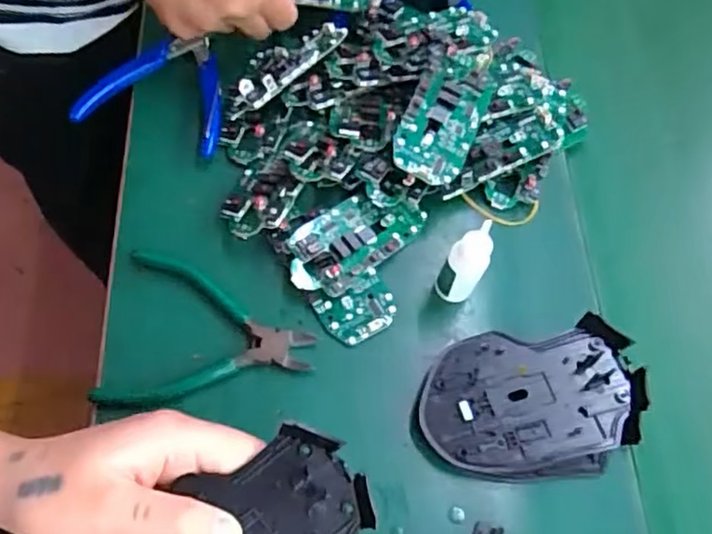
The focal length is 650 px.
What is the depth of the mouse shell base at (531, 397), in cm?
35.6
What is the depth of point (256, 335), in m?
0.37
